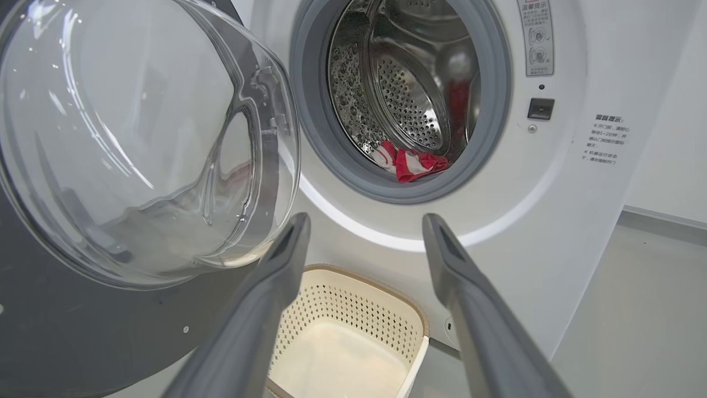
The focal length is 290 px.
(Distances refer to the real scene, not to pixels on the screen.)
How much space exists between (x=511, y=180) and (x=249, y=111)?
0.289 m

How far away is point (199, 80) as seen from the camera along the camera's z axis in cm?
22.9

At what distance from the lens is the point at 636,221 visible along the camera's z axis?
0.771 m

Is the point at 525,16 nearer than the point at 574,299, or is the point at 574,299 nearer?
the point at 525,16

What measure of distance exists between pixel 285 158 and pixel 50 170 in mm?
195

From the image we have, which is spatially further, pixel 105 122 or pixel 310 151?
pixel 310 151

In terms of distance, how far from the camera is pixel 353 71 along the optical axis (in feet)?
2.146

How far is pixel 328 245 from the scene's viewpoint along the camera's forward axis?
1.802ft

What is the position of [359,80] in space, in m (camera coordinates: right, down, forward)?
(0.015, -0.282, 0.680)

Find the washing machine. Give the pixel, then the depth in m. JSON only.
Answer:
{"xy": [565, 231], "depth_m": 0.299}

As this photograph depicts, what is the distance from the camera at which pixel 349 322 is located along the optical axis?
56.2 cm

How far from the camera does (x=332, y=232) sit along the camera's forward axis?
0.524 metres

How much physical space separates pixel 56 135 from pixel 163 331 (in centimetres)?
18.2

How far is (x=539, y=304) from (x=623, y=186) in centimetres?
18.3

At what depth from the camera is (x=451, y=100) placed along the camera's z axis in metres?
0.657

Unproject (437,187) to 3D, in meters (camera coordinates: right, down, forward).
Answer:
(0.110, -0.015, 0.376)

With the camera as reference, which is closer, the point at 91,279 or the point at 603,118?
the point at 91,279

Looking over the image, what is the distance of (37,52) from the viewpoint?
0.475ft
